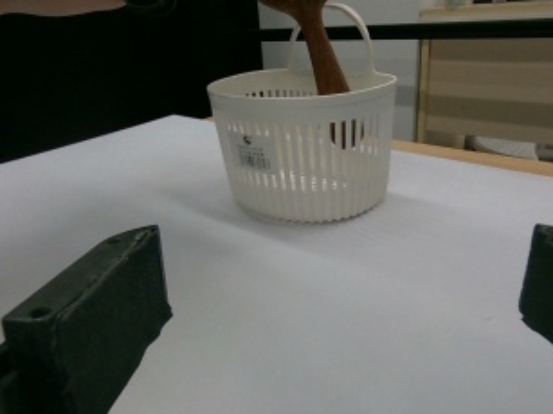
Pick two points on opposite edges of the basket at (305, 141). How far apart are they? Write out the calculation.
Actual size ~ 15.3 cm
Edge pixels: (228, 176), (395, 79)
Size in the image = sqrt((395 - 228)**2 + (176 - 79)**2) = 193 px
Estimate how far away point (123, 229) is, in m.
0.326
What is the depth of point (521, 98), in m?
1.270
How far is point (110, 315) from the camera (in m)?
0.069
